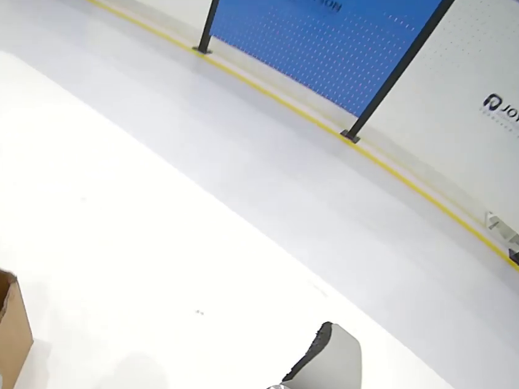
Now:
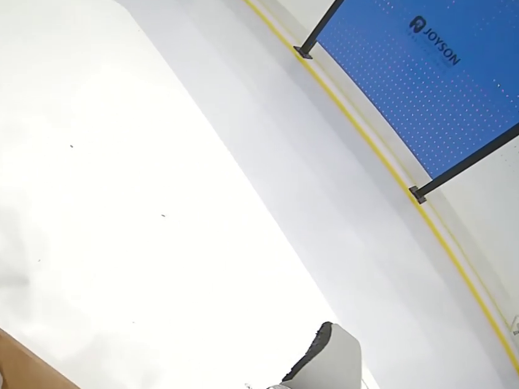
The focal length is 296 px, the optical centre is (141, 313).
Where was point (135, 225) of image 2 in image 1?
[58, 213]
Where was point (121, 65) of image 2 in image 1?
[16, 97]
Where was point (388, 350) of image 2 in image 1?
[374, 282]
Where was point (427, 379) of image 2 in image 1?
[421, 296]
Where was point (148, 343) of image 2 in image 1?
[93, 301]
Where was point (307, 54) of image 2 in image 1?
[206, 50]
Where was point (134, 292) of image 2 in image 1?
[70, 265]
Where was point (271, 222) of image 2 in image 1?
[183, 179]
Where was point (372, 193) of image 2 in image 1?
[308, 149]
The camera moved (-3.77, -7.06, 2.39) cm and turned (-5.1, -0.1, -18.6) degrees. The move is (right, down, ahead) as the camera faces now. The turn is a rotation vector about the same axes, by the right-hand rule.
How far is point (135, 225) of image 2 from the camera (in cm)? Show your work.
Match in image 1: (58, 213)
Lens distortion: small
Without the rotation = (58, 213) rotated by (5.1, 0.1, 18.6) degrees = (97, 161)
Shift in y = 161 - 225 = -64 px
Pixels from centre = 161 - 313 = -152 px
Depth = (focal length * move down - pixels from centre * move ahead) / shift = (296 * (-7.06) - (-152) * 2.39) / (-64) = (-2089.76 - (-363.28)) / (-64) = -1726.48 / (-64) = 27.0 cm
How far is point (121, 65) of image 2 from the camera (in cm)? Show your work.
Match in image 1: (16, 97)
Lens distortion: too large to triangulate
Depth ≈ 34.6 cm
